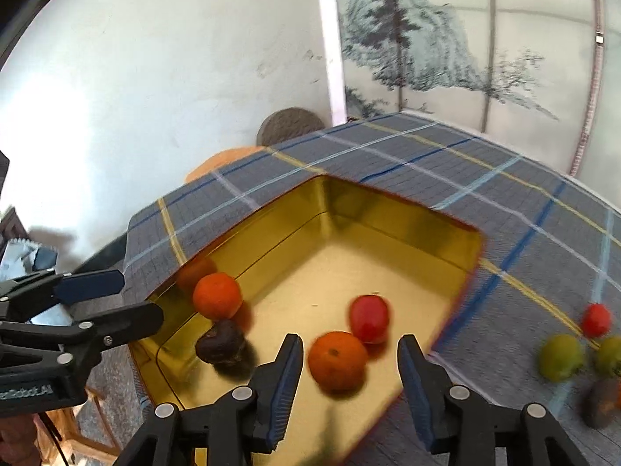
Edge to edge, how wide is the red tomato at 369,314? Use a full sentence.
The physical width of the red tomato at 369,314 comes out to 26 mm.

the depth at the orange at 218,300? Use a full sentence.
From the lens, the orange at 218,300 is about 185 mm away.

